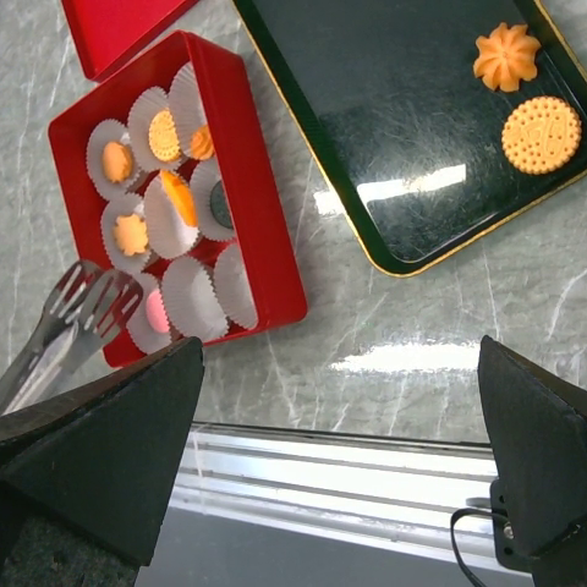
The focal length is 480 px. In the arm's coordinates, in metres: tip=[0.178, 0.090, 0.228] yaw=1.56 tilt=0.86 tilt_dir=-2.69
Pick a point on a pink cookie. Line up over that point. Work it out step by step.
Pink cookie: at (158, 316)
Where the gripper would land: (494, 281)
Error right in the picture ≈ -0.333 m
Error up in the picture ≈ -0.051 m
Picture right, in the arm's axes = (cos(yaw), sin(yaw)) = (cos(1.56), sin(1.56)) = (0.011, 1.000)
Picture up, in the arm's axes = (-sin(yaw), cos(yaw)) = (-1.000, 0.011)
Move = error right × picture right + error up × picture up = -0.333 × (0.011, 1.000) + (-0.051) × (-1.000, 0.011) = (0.047, -0.334) m
New position = tip + move = (0.178, 0.090) + (0.047, -0.334) = (0.225, -0.244) m
Distance to move = √(0.047² + (-0.334)²) = 0.337 m
Lined up before moving (within 0.02 m)? 0.337 ≥ 0.02, so no
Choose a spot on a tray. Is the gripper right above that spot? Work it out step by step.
Tray: at (382, 122)
Where the gripper would land: (494, 281)
Error right in the picture ≈ -0.087 m
Error up in the picture ≈ 0.118 m
Picture right, in the arm's axes = (cos(yaw), sin(yaw)) = (cos(1.56), sin(1.56)) = (0.011, 1.000)
Picture up, in the arm's axes = (-sin(yaw), cos(yaw)) = (-1.000, 0.011)
Move = error right × picture right + error up × picture up = -0.087 × (0.011, 1.000) + 0.118 × (-1.000, 0.011) = (-0.119, -0.086) m
New position = tip + move = (0.178, 0.090) + (-0.119, -0.086) = (0.059, 0.004) m
Distance to move = √((-0.119)² + (-0.086)²) = 0.147 m
Lined up (within 0.02 m)? 0.147 ≥ 0.02, so no
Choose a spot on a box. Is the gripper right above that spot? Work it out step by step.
Box: at (265, 196)
Where the gripper would land: (494, 281)
Error right in the picture ≈ -0.187 m
Error up in the picture ≈ 0.065 m
Picture right, in the arm's axes = (cos(yaw), sin(yaw)) = (cos(1.56), sin(1.56)) = (0.011, 1.000)
Picture up, in the arm's axes = (-sin(yaw), cos(yaw)) = (-1.000, 0.011)
Move = error right × picture right + error up × picture up = -0.187 × (0.011, 1.000) + 0.065 × (-1.000, 0.011) = (-0.067, -0.186) m
New position = tip + move = (0.178, 0.090) + (-0.067, -0.186) = (0.111, -0.096) m
Distance to move = √((-0.067)² + (-0.186)²) = 0.198 m
Lined up (within 0.02 m)? 0.198 ≥ 0.02, so no
